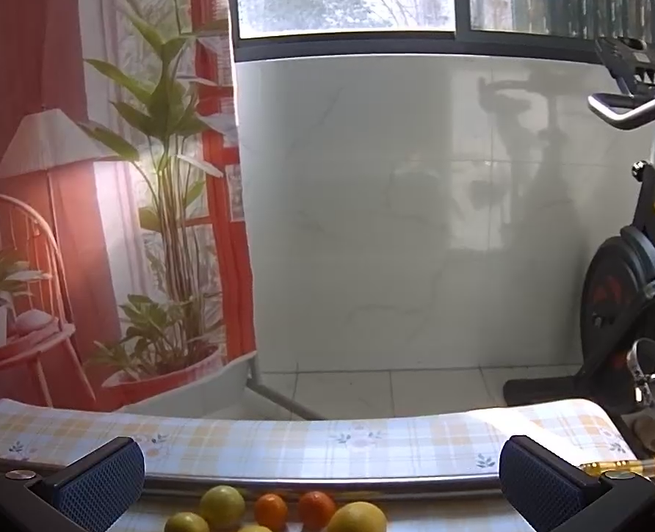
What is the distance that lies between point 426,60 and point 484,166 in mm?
347

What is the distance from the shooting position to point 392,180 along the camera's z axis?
1.569 metres

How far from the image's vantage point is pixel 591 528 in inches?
2.70

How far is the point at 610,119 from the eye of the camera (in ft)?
3.016

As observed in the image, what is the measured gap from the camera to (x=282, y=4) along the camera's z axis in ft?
5.096

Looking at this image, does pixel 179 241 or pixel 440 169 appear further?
pixel 440 169

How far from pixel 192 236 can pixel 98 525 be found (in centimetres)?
126.1

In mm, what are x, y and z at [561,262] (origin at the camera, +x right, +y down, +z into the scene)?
(731, -21, 1617)

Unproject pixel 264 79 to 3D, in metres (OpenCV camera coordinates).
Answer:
(-0.175, -0.528, 1.486)

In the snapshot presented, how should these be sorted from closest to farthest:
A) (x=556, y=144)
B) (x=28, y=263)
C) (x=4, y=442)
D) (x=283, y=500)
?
(x=283, y=500) → (x=4, y=442) → (x=28, y=263) → (x=556, y=144)

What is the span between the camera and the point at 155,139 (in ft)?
3.941

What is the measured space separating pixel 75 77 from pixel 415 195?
3.210 ft

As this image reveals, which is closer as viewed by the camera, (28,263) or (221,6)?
(28,263)

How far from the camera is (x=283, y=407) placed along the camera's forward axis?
5.078 feet

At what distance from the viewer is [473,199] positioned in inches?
62.12

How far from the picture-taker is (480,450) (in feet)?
2.102

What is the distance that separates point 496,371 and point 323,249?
691 millimetres

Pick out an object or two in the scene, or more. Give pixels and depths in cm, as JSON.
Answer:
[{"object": "checked tablecloth", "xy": [316, 445], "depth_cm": 67.5}, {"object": "metal bar", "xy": [420, 487], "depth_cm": 55.4}]
